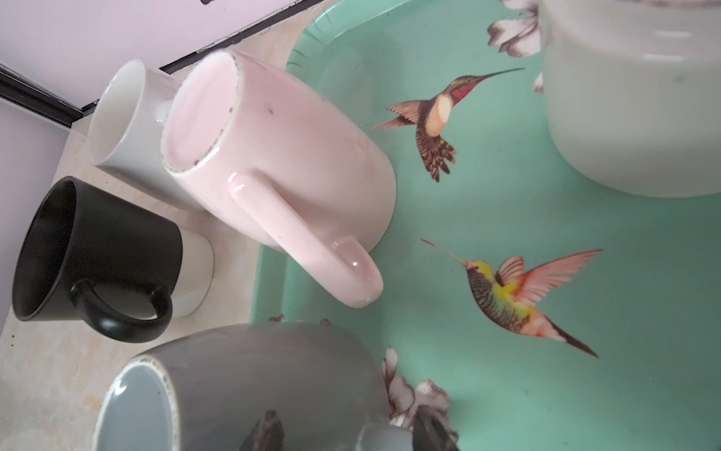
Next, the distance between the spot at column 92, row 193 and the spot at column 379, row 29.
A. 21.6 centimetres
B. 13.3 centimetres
A
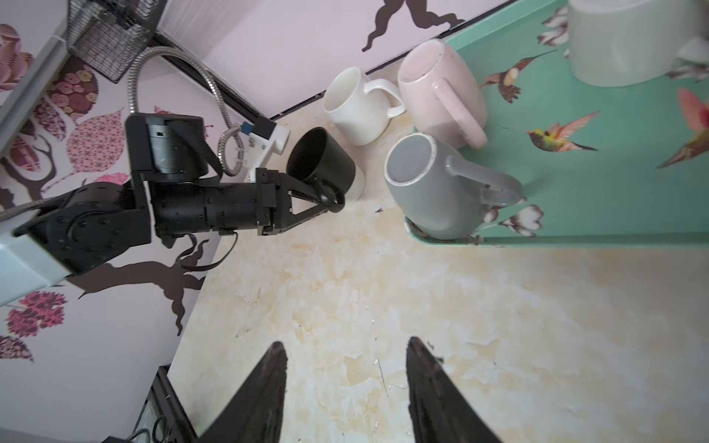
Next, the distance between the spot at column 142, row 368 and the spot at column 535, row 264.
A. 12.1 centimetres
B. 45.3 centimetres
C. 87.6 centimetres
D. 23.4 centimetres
C
